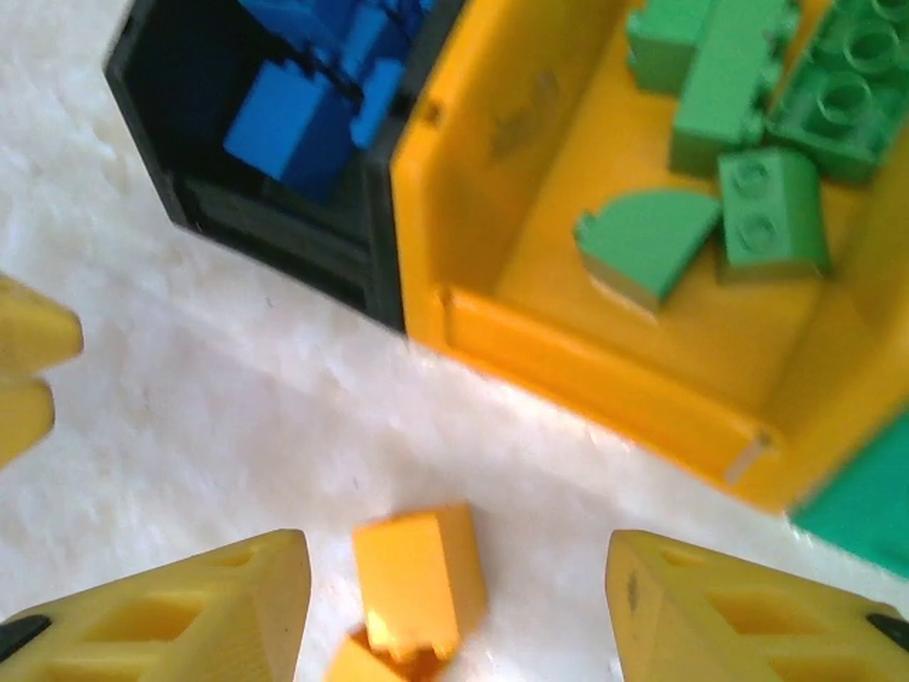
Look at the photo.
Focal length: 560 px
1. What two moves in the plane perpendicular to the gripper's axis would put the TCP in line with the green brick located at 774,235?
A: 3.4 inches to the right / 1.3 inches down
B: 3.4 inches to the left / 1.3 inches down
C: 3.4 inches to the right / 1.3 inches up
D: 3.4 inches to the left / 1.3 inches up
C
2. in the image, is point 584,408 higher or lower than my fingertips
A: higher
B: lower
A
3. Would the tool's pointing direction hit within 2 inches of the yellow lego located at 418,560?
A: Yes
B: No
B
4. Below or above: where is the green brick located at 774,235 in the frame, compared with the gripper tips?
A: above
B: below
A
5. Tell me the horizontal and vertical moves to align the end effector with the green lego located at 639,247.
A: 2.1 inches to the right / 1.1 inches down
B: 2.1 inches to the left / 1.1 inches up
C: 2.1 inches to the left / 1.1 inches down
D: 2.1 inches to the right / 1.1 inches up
D
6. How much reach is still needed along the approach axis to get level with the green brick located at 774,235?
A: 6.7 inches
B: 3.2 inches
B
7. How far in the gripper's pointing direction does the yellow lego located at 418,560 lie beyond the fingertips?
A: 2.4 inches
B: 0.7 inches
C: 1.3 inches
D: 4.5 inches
A
